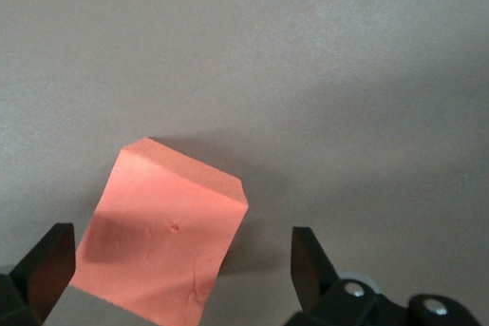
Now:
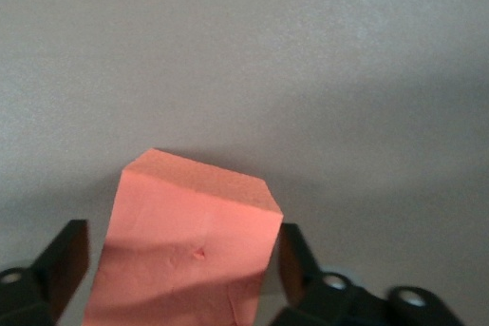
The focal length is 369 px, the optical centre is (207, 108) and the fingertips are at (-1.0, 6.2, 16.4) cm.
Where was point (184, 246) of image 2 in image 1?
[163, 220]
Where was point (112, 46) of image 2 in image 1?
[103, 67]
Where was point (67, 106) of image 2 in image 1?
[66, 122]
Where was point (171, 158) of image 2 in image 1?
[162, 148]
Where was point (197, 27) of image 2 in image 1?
[178, 45]
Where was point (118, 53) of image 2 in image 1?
[109, 73]
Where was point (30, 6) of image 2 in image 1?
[29, 36]
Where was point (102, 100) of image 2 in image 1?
[96, 115]
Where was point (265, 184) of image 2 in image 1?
[240, 182]
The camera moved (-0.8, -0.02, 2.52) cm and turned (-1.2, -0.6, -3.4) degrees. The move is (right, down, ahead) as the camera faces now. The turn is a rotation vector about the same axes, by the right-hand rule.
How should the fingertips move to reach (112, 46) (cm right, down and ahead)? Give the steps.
In image 1: (103, 67)
Lens distortion: small
Corrected for the turn = (103, 67) rotated by (1.2, 0.6, 3.4) degrees = (110, 53)
Disparity in y = 53 − 46 = 7 px, too small to triangulate
Estimated depth ≈ 18.4 cm
Right of the camera = (x − centre x) × depth ÷ focal length = (112 − 207) × 18.4 ÷ 369 = -4.7 cm
Down from the camera = (y − centre y) × depth ÷ focal length = (46 − 108) × 18.4 ÷ 369 = -3.1 cm
From the fingertips = (right, down, depth) − fingertips = (-4.7, -3.1, 18.4) − (-1.0, 6.2, 16.4) = (-3.7, -9.3, 2.0) cm
If I closed now, would that point be between the fingertips? no
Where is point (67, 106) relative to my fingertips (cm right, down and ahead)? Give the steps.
In image 1: (66, 122)
Lens distortion: small
Corrected for the turn = (66, 122) rotated by (1.2, 0.6, 3.4) degrees = (70, 106)
Disparity in x = 70 − 67 = 3 px, too small to triangulate
Estimated depth ≈ 18.5 cm
Right of the camera = (x − centre x) × depth ÷ focal length = (67 − 207) × 18.5 ÷ 369 = -7.0 cm
Down from the camera = (y − centre y) × depth ÷ focal length = (106 − 108) × 18.5 ÷ 369 = -0.1 cm
From the fingertips = (right, down, depth) − fingertips = (-7.0, -0.1, 18.5) − (-1.0, 6.2, 16.4) = (-6.0, -6.3, 2.1) cm
If I closed now, would that point be between the fingertips? no
